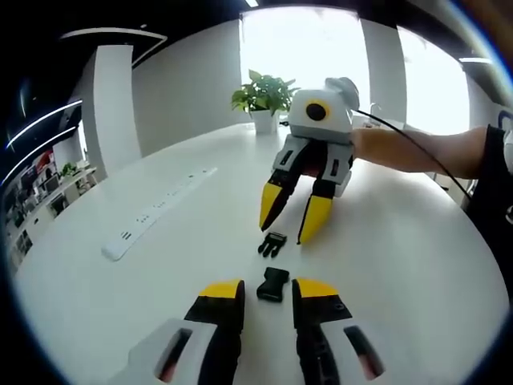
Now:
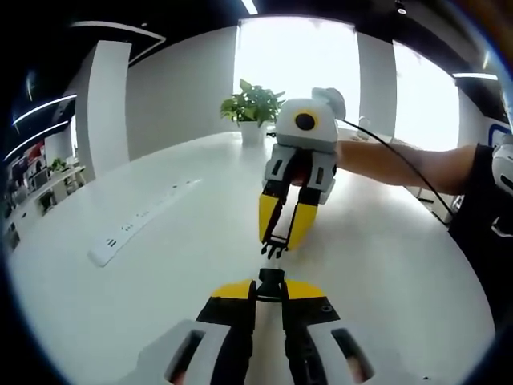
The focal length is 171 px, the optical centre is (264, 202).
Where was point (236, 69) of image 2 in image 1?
[243, 62]
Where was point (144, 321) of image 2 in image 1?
[159, 315]
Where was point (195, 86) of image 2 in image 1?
[203, 80]
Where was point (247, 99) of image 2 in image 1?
[257, 89]
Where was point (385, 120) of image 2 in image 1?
[396, 107]
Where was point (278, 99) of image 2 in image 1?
[289, 87]
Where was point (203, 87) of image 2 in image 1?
[211, 80]
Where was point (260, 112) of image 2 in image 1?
[271, 101]
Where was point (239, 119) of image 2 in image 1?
[251, 109]
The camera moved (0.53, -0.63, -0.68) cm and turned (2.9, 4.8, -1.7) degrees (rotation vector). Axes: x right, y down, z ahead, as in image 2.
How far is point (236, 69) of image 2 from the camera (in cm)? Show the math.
Same point in image 1: (243, 62)
Lens distortion: too large to triangulate
Depth by eye ~ 179.5 cm
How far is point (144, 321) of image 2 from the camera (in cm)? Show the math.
Same point in image 1: (159, 315)
Lens distortion: too large to triangulate
Depth by eye ~ 9.6 cm
